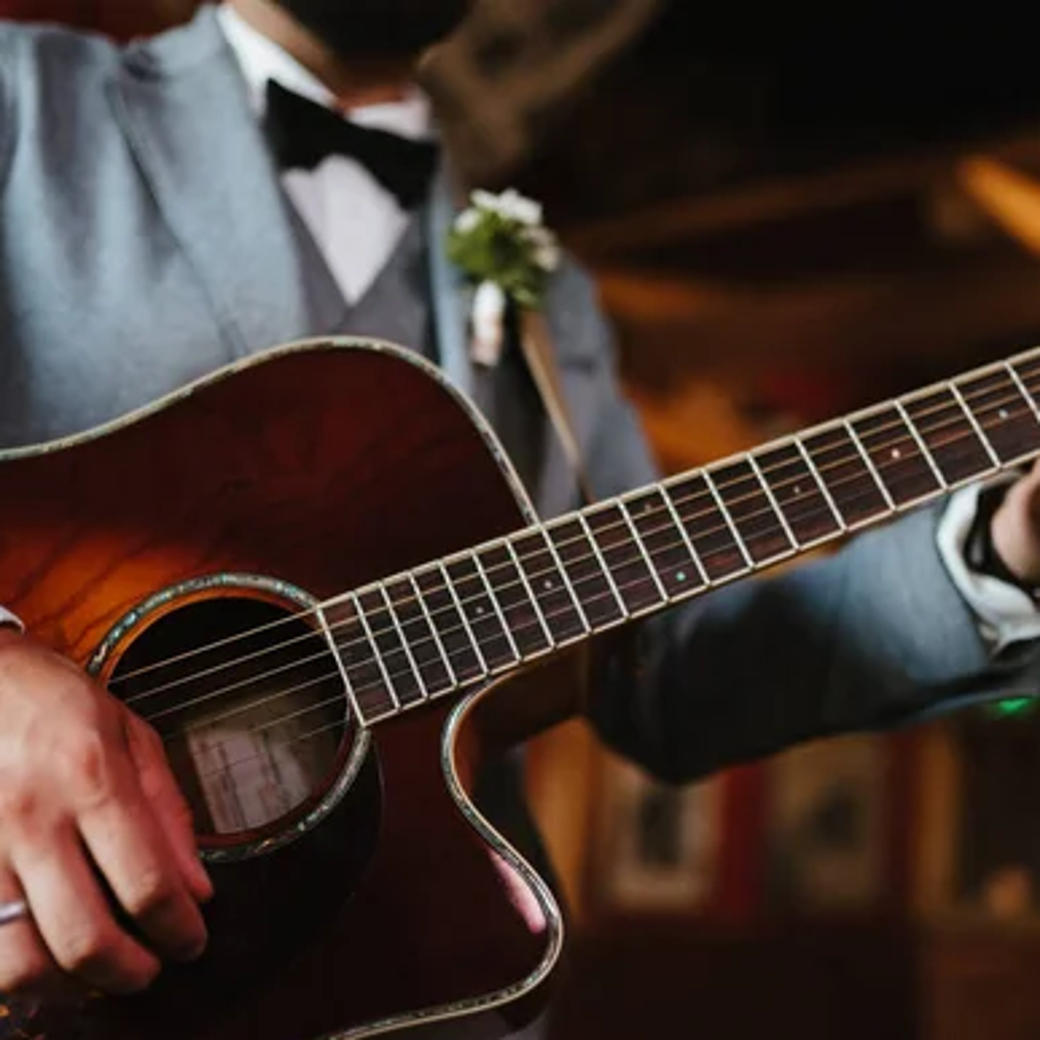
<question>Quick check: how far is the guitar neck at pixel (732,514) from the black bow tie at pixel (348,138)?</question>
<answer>approx. 34.1cm</answer>
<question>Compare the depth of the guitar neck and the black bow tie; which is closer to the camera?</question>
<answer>the guitar neck</answer>
